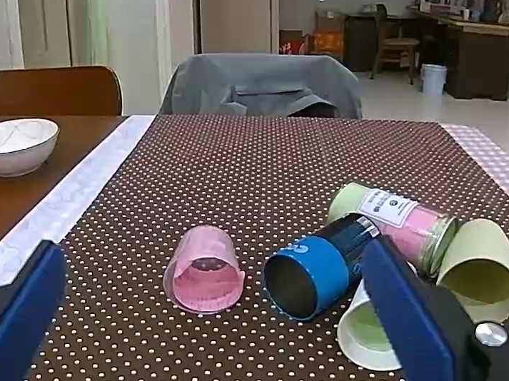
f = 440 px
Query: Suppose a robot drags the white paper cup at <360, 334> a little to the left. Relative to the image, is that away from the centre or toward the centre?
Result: Toward the centre
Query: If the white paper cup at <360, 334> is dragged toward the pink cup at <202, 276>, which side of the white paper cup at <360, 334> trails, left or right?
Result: Right
